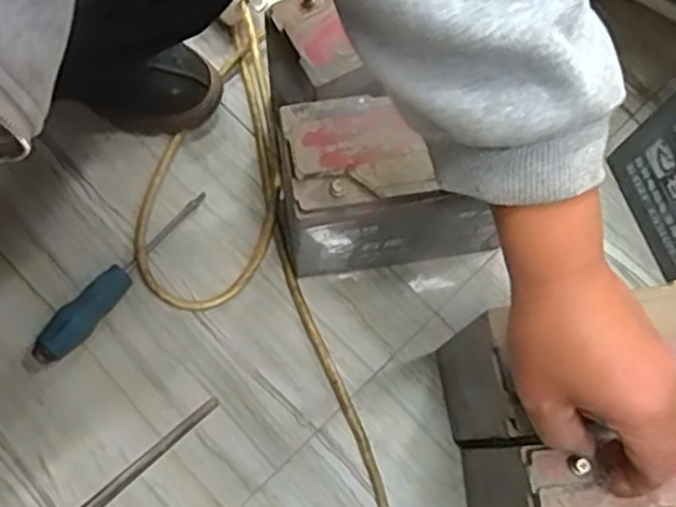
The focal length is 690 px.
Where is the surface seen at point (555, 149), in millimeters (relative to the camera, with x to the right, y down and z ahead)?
(96, -46, 308)

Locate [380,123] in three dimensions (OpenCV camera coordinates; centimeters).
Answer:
(2.7, -8.5, 45.2)

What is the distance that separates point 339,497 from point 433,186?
0.264 metres

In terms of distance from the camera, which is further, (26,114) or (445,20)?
(445,20)

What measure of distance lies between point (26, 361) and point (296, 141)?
307 millimetres

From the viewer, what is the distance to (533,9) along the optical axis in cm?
28.0

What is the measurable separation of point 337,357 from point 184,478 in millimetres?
156

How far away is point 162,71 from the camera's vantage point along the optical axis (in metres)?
0.591

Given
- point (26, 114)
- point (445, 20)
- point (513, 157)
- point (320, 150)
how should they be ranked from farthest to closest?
point (320, 150) → point (513, 157) → point (445, 20) → point (26, 114)

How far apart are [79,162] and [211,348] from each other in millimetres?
208

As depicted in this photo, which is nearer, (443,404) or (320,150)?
(320,150)

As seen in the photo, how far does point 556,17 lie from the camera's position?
283mm

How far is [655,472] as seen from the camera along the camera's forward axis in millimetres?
351

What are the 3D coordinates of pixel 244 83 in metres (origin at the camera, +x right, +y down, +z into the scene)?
(-0.087, -0.158, 0.637)

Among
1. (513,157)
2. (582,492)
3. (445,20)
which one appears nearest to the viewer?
(445,20)

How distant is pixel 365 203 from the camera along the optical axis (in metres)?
0.440

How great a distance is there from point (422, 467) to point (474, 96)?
1.160 feet

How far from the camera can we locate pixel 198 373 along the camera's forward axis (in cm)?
56.6

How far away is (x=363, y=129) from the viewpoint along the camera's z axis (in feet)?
1.477

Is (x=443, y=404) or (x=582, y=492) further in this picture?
(x=443, y=404)

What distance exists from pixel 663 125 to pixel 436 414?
286 millimetres

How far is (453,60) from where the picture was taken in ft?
0.958

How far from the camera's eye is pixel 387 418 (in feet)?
1.850
